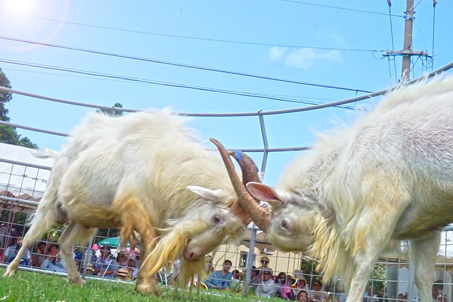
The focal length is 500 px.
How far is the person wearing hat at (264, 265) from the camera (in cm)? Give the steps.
Edges: (262, 256), (262, 271)
Real span ≈ 24.5 cm
Apparent span = 271 - 256 = 15 px
Distance from the camera = focal length × real span / apparent span = 500 × 24.5 / 15 = 816.7 cm
